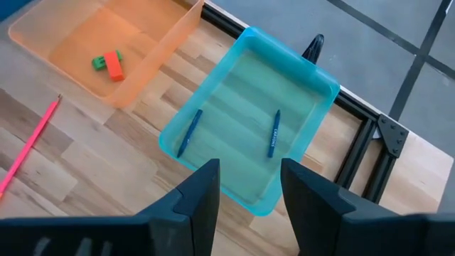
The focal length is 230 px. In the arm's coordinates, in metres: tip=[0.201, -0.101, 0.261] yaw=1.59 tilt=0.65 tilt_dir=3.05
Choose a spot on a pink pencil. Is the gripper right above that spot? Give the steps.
Pink pencil: at (27, 146)
Going straight down, the gripper lands at: (224, 188)
Error right in the picture ≈ -0.307 m
Error up in the picture ≈ 0.058 m
Picture right, in the arm's axes = (cos(yaw), sin(yaw)) = (cos(1.59), sin(1.59)) = (-0.019, 1.000)
Picture up, in the arm's axes = (-sin(yaw), cos(yaw)) = (-1.000, -0.019)
Move = error right × picture right + error up × picture up = -0.307 × (-0.019, 1.000) + 0.058 × (-1.000, -0.019) = (-0.052, -0.308) m
Goal = tip + move = (0.201, -0.101) + (-0.052, -0.308) = (0.149, -0.409) m
Distance to move = √((-0.052)² + (-0.308)²) = 0.312 m
Lined up (within 0.02 m)? 0.312 ≥ 0.02, so no
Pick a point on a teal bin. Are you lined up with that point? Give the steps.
Teal bin: at (263, 80)
Going straight down, the gripper lands at: (224, 188)
Error right in the picture ≈ 0.071 m
Error up in the picture ≈ 0.199 m
Picture right, in the arm's axes = (cos(yaw), sin(yaw)) = (cos(1.59), sin(1.59)) = (-0.019, 1.000)
Picture up, in the arm's axes = (-sin(yaw), cos(yaw)) = (-1.000, -0.019)
Move = error right × picture right + error up × picture up = 0.071 × (-0.019, 1.000) + 0.199 × (-1.000, -0.019) = (-0.200, 0.067) m
Goal = tip + move = (0.201, -0.101) + (-0.200, 0.067) = (0.001, -0.034) m
Distance to move = √((-0.200)² + 0.067²) = 0.211 m
Lined up (within 0.02 m)? 0.211 ≥ 0.02, so no
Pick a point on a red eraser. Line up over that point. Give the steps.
Red eraser: at (111, 57)
Going straight down, the gripper lands at: (224, 188)
Error right in the picture ≈ -0.200 m
Error up in the picture ≈ 0.214 m
Picture right, in the arm's axes = (cos(yaw), sin(yaw)) = (cos(1.59), sin(1.59)) = (-0.019, 1.000)
Picture up, in the arm's axes = (-sin(yaw), cos(yaw)) = (-1.000, -0.019)
Move = error right × picture right + error up × picture up = -0.200 × (-0.019, 1.000) + 0.214 × (-1.000, -0.019) = (-0.210, -0.204) m
Goal = tip + move = (0.201, -0.101) + (-0.210, -0.204) = (-0.009, -0.305) m
Distance to move = √((-0.210)² + (-0.204)²) = 0.293 m
Lined up before the move (within 0.02 m)? 0.293 ≥ 0.02, so no
